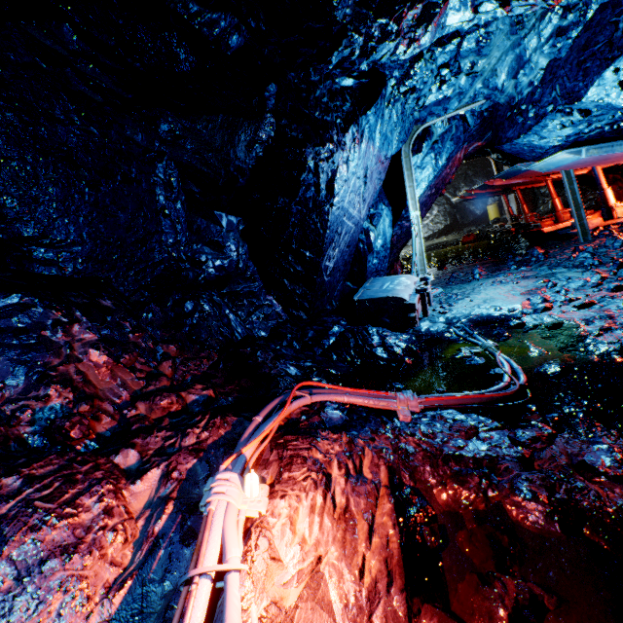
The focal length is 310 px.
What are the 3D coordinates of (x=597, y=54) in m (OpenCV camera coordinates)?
(3.74, -3.37, 4.07)

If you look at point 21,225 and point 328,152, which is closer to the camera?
point 21,225

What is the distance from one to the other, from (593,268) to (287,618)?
727 centimetres

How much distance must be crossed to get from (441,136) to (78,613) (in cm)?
832

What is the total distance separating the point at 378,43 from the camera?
257 cm

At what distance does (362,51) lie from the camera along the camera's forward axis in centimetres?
279

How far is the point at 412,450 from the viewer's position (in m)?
2.53

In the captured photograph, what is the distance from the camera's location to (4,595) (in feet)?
4.45

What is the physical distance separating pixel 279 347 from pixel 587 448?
322 centimetres

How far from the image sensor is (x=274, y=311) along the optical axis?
17.8 ft

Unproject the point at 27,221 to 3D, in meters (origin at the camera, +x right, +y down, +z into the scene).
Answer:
(-2.29, -0.73, 2.52)

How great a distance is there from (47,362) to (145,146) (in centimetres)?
215

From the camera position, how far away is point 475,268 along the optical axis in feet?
27.1

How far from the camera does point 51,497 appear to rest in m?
1.67

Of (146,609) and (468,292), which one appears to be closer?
(146,609)

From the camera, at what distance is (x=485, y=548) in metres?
1.78

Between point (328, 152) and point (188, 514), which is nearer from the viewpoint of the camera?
point (188, 514)

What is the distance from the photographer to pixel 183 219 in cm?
363

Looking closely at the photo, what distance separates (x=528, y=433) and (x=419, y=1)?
134 inches

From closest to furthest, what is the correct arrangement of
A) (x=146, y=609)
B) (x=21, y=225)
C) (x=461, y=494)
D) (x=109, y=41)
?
1. (x=146, y=609)
2. (x=461, y=494)
3. (x=21, y=225)
4. (x=109, y=41)

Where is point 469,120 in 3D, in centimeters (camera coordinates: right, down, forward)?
(345, -417, 679)

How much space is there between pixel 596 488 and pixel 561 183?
15440 mm

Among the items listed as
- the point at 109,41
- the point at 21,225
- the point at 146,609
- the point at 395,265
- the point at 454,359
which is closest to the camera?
the point at 146,609
